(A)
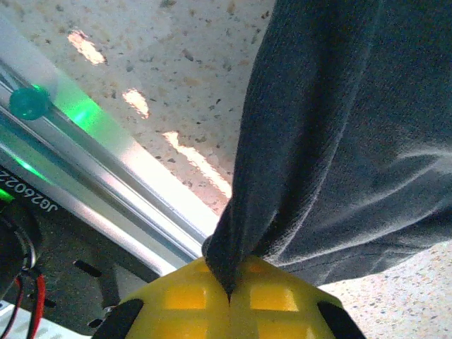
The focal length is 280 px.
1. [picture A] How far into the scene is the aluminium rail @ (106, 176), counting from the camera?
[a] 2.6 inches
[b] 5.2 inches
[b]
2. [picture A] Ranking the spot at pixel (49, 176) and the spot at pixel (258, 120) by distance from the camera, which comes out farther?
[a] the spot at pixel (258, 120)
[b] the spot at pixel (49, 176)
[b]
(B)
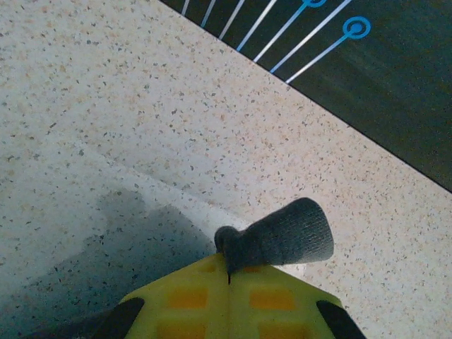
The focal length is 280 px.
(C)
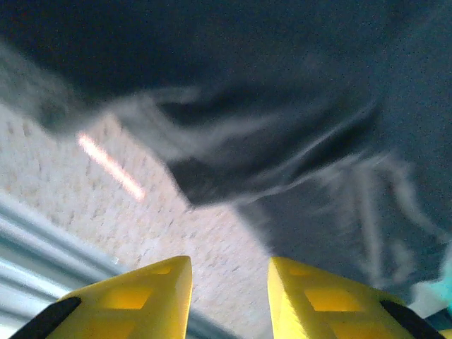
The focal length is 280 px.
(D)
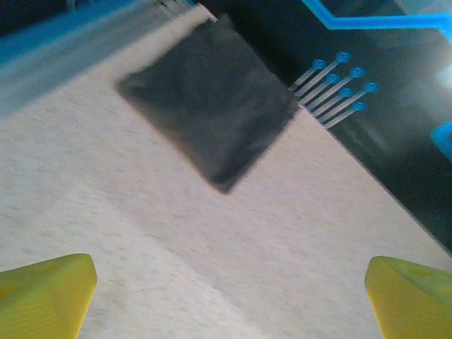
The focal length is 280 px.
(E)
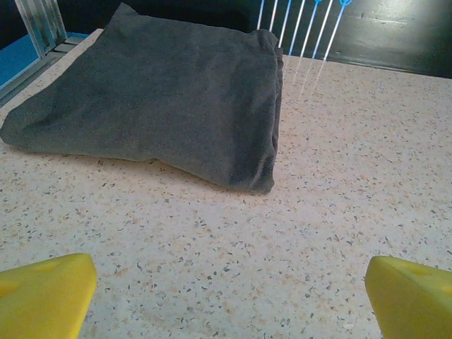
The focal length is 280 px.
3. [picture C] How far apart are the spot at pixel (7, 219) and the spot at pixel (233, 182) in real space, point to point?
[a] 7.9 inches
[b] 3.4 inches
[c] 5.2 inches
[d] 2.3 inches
[c]
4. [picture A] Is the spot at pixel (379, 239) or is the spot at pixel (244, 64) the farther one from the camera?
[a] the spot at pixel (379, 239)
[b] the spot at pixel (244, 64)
[a]
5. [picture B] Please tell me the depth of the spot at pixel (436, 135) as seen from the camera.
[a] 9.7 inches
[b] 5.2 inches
[a]
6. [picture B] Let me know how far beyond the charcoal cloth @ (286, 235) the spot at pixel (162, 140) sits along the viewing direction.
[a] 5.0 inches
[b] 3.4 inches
[a]
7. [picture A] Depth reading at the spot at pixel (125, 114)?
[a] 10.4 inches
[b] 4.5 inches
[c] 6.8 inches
[b]
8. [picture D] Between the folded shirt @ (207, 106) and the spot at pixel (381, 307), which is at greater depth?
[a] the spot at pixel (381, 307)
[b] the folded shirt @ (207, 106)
[b]
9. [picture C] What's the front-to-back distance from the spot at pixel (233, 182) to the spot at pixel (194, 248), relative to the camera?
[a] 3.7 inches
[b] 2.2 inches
[b]
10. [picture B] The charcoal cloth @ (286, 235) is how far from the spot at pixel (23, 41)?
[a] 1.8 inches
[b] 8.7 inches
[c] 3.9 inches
[b]
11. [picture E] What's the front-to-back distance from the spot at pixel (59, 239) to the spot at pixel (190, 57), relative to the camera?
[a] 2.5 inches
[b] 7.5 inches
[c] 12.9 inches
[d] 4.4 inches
[d]
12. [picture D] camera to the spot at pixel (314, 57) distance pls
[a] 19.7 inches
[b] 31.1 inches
[a]
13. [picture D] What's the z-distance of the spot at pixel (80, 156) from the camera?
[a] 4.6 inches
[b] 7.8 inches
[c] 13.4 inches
[c]
